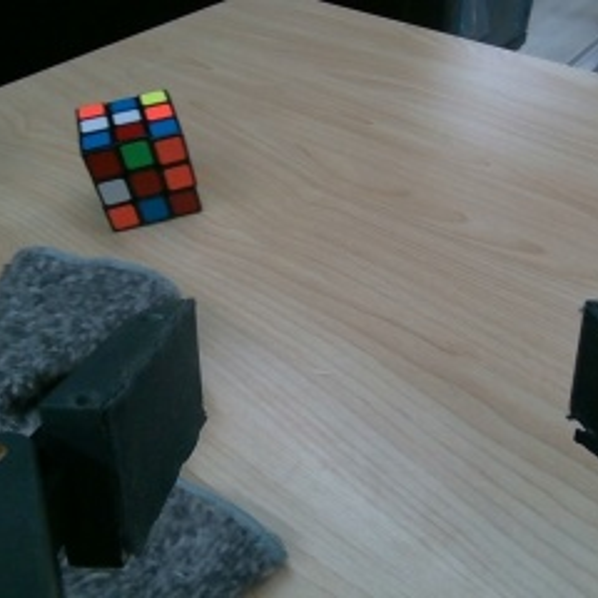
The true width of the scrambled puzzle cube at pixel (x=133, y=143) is 5.3 centimeters.
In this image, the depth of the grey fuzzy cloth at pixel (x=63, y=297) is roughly 21.4 centimeters.
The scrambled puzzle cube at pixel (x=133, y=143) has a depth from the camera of 29.7 centimeters.
